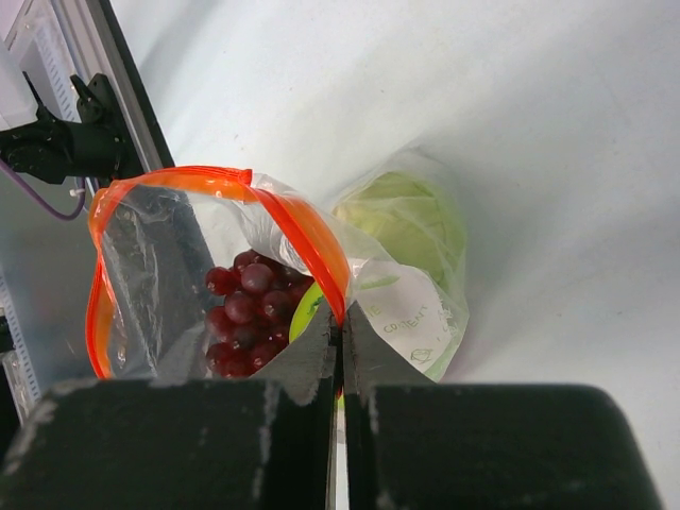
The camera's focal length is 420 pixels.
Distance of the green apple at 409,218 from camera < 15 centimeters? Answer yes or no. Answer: No
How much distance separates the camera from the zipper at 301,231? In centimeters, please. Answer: 12.5 centimeters
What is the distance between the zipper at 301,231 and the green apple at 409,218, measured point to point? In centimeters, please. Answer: 16.0 centimeters
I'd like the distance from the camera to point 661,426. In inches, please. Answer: 10.0 inches
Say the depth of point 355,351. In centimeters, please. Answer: 9.5 centimeters
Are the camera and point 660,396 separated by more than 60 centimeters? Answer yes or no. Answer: No
